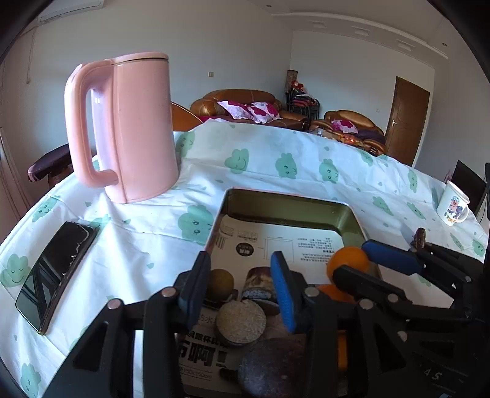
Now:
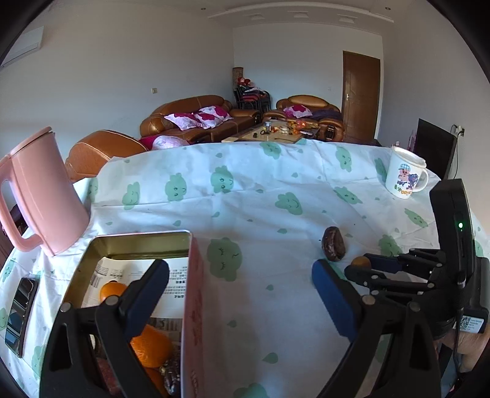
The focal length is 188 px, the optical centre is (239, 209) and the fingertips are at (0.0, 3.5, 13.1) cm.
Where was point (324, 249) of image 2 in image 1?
[416, 243]
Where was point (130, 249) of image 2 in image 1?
[260, 211]
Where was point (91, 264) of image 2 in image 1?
[220, 219]
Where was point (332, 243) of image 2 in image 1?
[423, 239]
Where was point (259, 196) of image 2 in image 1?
[359, 193]
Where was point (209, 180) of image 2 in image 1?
[318, 168]
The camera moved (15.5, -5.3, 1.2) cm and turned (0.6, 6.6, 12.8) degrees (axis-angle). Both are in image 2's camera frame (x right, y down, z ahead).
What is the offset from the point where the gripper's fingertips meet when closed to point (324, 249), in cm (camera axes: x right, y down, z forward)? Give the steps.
Same point in image 1: (416, 243)
Lens distortion: too large to triangulate
Estimated depth: about 20.5 cm
Right of the camera: about 10.1 cm
Down from the camera: about 4.8 cm
Offset = (right, down, depth) - fingertips = (10.1, 4.8, 20.5) - (0.0, 3.5, 13.1) = (10.1, 1.3, 7.4) cm
Would closing now pinch that exact spot? no
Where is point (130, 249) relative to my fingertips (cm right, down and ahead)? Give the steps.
Same point in image 1: (260, 211)
Lens distortion: too large to triangulate
Estimated depth: about 21.5 cm
Right of the camera: about -14.4 cm
Down from the camera: about 5.3 cm
Offset = (right, down, depth) - fingertips = (-14.4, 5.3, 21.5) - (0.0, 3.5, 13.1) = (-14.4, 1.8, 8.4) cm
Would closing now pinch that exact spot? no
